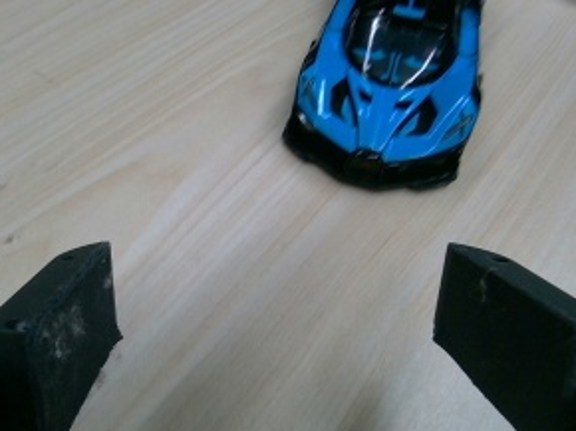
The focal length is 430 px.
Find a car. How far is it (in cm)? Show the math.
Pixel: (386, 108)
Endpoints: (297, 91), (480, 95)
Apparent size = sqrt((480 - 297)^2 + (95 - 91)^2) = 183 px
Physical size ≈ 6.7 cm
Distance = focal length * physical size / apparent size = 430 * 6.7 / 183 = 15.7 cm
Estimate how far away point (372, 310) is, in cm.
13.6
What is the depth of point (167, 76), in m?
0.200
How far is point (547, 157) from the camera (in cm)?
17.2
